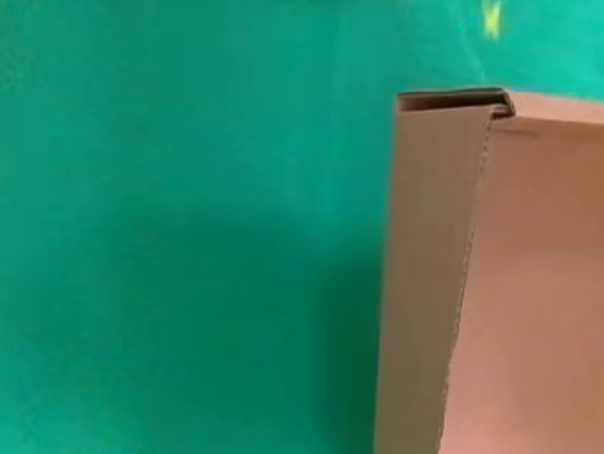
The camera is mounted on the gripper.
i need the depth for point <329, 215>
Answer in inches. 11.5
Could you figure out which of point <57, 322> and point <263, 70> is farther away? point <263, 70>
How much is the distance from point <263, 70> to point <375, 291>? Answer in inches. 3.9
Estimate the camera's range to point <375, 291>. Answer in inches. 11.9
